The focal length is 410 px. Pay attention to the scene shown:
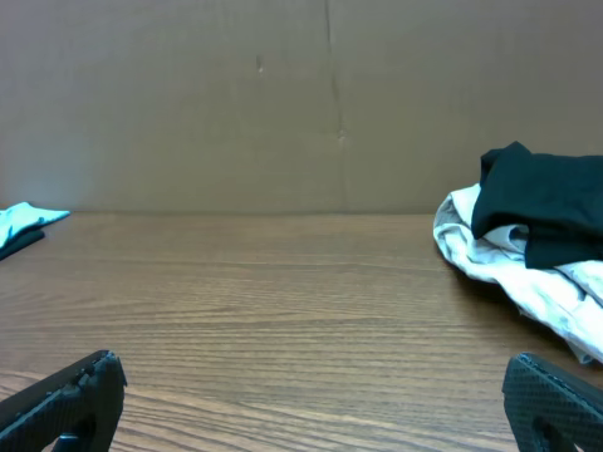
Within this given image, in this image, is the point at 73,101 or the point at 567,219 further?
the point at 73,101

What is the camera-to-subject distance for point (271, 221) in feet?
2.148

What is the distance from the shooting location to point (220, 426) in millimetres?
312

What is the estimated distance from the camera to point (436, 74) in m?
0.515

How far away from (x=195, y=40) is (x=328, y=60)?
0.189 m

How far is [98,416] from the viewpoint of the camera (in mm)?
86

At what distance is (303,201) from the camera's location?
65.6 centimetres

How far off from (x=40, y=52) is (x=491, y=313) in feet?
2.407

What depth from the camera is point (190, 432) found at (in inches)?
12.23

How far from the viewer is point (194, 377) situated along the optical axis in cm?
36.2

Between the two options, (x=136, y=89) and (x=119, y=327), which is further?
(x=136, y=89)

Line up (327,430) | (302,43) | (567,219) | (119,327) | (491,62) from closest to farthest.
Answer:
(327,430)
(567,219)
(119,327)
(491,62)
(302,43)

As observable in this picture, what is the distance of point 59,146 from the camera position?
727mm

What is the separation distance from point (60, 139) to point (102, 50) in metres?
0.199

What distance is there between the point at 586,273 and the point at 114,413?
35.0 centimetres

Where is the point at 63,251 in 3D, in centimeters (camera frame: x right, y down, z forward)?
(-37.2, 4.0, 64.4)

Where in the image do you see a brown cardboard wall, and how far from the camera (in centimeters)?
(290, 102), 57.8 centimeters

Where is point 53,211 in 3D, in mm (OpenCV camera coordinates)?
(-470, -27, 782)
